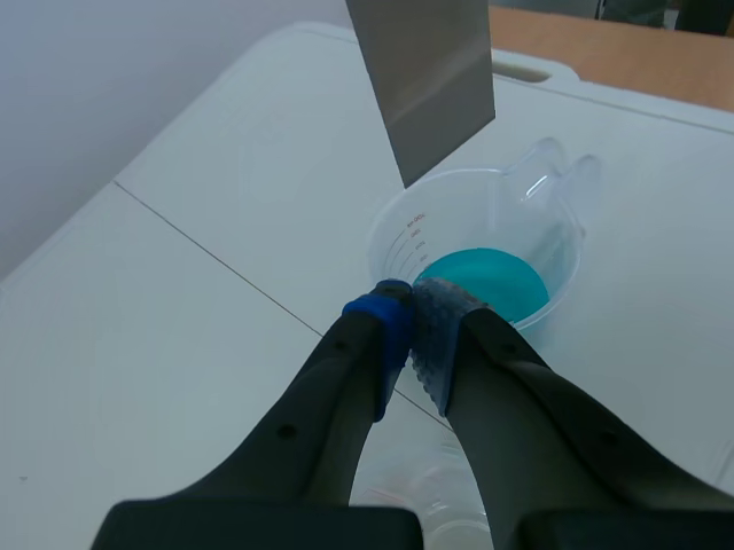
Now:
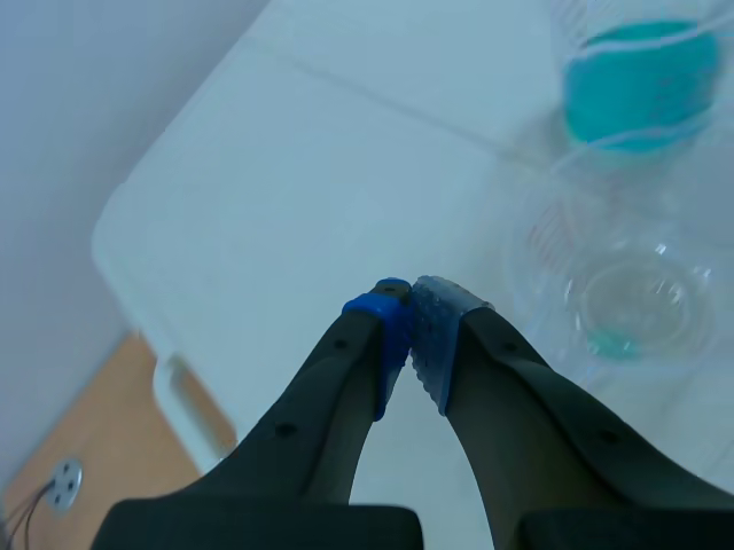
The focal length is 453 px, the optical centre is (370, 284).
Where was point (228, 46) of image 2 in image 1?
[122, 156]
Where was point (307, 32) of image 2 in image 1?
[191, 168]
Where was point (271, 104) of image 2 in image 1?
[142, 244]
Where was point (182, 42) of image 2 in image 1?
[67, 153]
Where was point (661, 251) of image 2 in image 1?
hidden
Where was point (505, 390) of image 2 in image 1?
on the gripper
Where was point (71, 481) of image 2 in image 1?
out of view
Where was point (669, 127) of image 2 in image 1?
hidden
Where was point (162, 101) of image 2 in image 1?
[38, 210]
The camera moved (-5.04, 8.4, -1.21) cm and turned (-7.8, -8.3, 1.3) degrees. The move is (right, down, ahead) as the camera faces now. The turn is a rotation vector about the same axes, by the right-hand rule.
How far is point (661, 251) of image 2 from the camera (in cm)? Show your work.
Same point in image 1: hidden, so can't triangulate
Depth by eye ~ 23.6 cm
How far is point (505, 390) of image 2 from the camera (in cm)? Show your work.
Same point in image 1: it moves with the camera, so can't triangulate
Depth by eye ~ 8.3 cm
